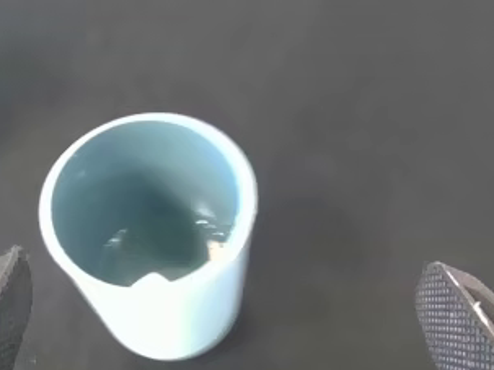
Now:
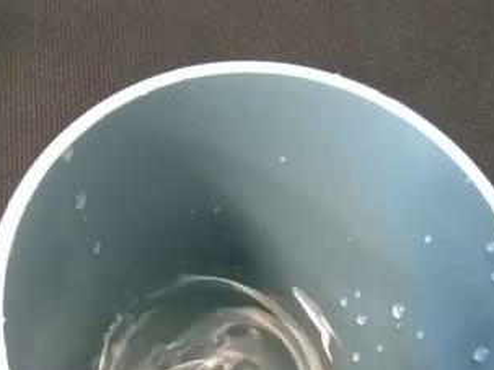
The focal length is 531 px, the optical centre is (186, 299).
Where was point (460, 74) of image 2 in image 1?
[345, 104]
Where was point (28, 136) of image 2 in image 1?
hidden
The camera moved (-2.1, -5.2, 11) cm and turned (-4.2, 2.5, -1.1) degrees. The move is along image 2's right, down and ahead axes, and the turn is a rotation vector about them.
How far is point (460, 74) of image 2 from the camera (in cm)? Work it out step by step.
Same point in image 1: (345, 104)
Lens distortion: small
With the camera's turn undone = (345, 104) rotated by (4.2, -2.5, 1.1) degrees = (329, 64)
Shift in x = 329 − 460 = -131 px
Pixels from centre = 329 − 186 = 143 px
Depth = (focal length × move right − pixels from centre × move ahead) / shift = (531 × (-2.1) − 143 × 11) / (-131) = (-1115.1 − 1573) / (-131) = -2688.1 / (-131) = 20.5 cm
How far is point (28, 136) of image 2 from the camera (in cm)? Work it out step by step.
Same point in image 1: hidden, so can't triangulate
Depth by eye ≈ 19.4 cm
